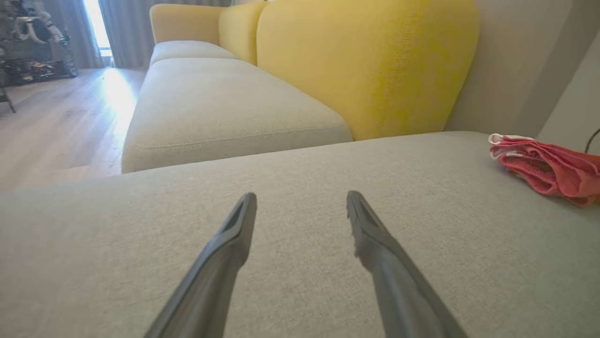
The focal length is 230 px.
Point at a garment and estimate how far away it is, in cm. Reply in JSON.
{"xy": [548, 169], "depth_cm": 30.1}
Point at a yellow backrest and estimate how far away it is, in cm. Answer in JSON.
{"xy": [366, 65], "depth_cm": 60.9}
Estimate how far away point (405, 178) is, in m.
0.308
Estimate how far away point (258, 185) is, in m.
0.279
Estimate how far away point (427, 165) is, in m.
0.349
